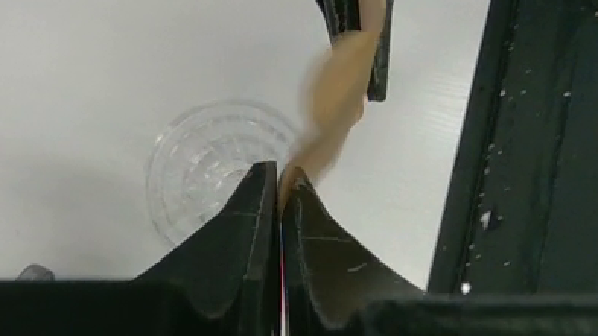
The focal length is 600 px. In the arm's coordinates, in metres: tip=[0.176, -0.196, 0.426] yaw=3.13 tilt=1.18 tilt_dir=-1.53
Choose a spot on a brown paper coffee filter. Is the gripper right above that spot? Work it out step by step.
Brown paper coffee filter: pixel (337, 93)
Where the gripper would land: (333, 261)
Gap right in the image ~ 0.016 m
Gap up in the image ~ 0.021 m
Image right, in the arm's axes = (cos(yaw), sin(yaw)) = (cos(3.13), sin(3.13)) = (-1.000, 0.012)
Image up, in the arm's axes = (-sin(yaw), cos(yaw)) = (-0.012, -1.000)
Move = gap right * image right + gap up * image up = 0.016 * (-1.000, 0.012) + 0.021 * (-0.012, -1.000) = (-0.016, -0.021) m
Target = tip + move = (0.176, -0.196) + (-0.016, -0.021) = (0.160, -0.217) m
Distance to move = sqrt((-0.016)**2 + (-0.021)**2) = 0.026 m
Lined up (within 0.02 m)? 0.026 >= 0.02, so no
